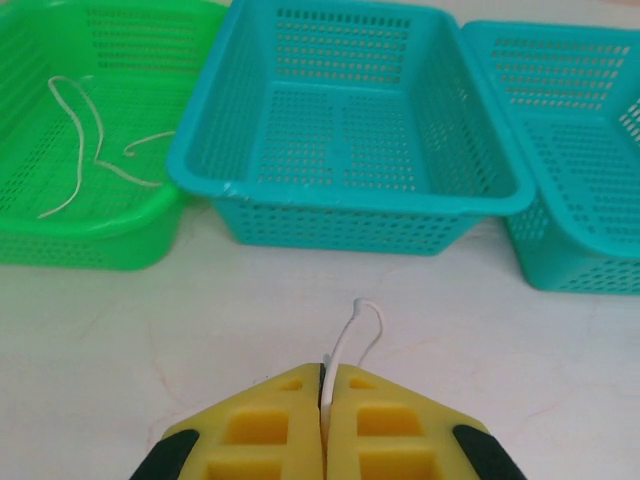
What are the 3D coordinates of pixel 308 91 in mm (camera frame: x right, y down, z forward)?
(-16, -197, 523)

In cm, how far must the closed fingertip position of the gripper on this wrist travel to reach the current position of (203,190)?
18.9

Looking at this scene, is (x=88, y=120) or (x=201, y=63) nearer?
(x=88, y=120)

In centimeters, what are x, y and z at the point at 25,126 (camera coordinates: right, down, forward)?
(-32.7, -12.5, 43.1)

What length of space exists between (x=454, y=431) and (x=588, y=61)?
57.3 centimetres

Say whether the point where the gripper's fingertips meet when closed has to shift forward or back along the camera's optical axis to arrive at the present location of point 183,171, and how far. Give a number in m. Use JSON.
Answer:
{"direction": "forward", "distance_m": 0.167}

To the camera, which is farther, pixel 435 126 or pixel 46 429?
pixel 435 126

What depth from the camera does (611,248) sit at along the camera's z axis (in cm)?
24.4

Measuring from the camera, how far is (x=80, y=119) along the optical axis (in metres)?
0.458

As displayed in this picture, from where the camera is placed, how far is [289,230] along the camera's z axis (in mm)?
319

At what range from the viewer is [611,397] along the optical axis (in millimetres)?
289

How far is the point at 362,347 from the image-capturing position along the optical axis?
1.000ft

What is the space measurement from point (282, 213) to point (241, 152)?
0.138 metres

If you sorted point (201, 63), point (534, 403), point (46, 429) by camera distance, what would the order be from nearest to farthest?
1. point (46, 429)
2. point (534, 403)
3. point (201, 63)

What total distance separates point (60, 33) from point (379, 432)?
58.9 centimetres

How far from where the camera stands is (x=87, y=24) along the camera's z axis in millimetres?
479

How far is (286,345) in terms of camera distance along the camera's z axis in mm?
303

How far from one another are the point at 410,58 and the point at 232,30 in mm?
233

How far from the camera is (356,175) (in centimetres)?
42.3

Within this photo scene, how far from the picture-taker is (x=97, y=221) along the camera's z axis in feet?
0.805

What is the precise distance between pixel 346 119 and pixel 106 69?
32.4 centimetres

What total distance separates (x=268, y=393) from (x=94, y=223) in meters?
0.217

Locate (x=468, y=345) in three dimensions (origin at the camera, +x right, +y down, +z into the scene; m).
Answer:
(0.117, 0.084, 0.310)

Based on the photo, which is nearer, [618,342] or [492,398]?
[492,398]

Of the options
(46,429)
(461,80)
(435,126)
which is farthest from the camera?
(435,126)

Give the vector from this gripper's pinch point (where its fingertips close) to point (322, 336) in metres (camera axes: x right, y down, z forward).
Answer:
(0.000, 0.041, 0.216)

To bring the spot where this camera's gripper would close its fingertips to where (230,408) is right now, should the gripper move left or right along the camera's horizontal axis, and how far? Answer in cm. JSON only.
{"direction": "left", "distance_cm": 1.8}
